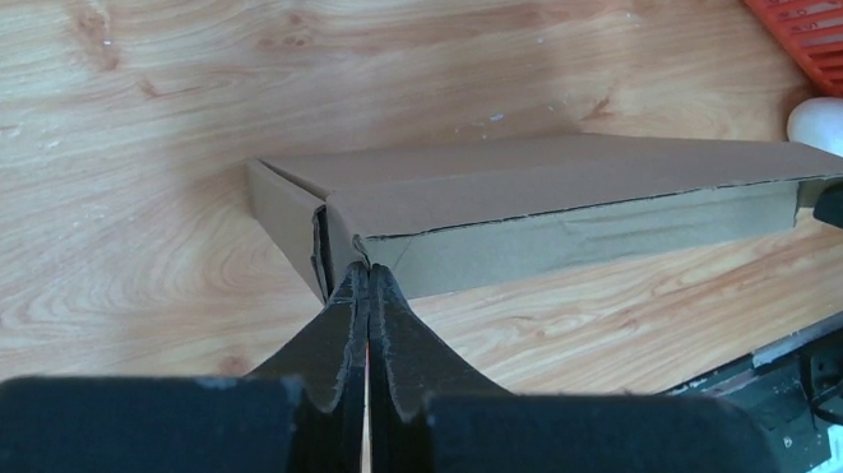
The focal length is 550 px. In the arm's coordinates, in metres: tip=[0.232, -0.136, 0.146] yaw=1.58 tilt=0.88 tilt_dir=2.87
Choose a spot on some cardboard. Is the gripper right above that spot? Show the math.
Cardboard: at (485, 213)
Spot straight below the gripper: (279, 228)
Error right in the picture: about 0.035 m
Error up in the picture: about 0.016 m
Picture right, in the arm's axes = (cos(yaw), sin(yaw)) = (cos(1.58), sin(1.58)) = (-0.009, 1.000)
Picture up, in the arm's axes = (-sin(yaw), cos(yaw)) = (-1.000, -0.009)
Move = error right * picture right + error up * picture up = 0.035 * (-0.009, 1.000) + 0.016 * (-1.000, -0.009) = (-0.016, 0.035) m
New position = tip + move = (0.232, -0.136) + (-0.016, 0.035) = (0.216, -0.101) m
Distance to move = sqrt((-0.016)^2 + 0.035^2) = 0.038 m
Lined up (within 0.02 m)? 0.038 >= 0.02, so no
